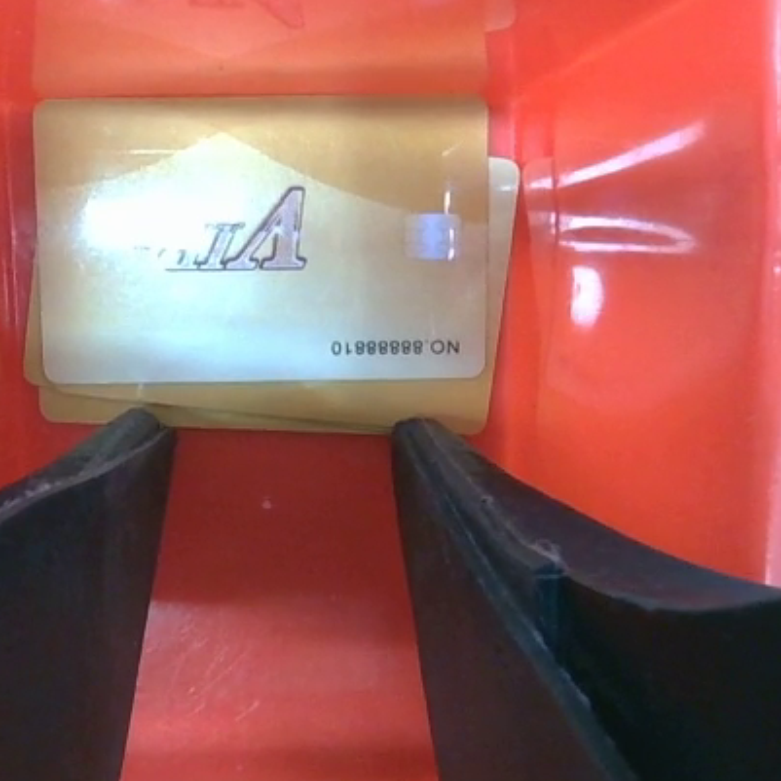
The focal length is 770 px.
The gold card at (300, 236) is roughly 2 inches across.
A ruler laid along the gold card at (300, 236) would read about 3 inches.
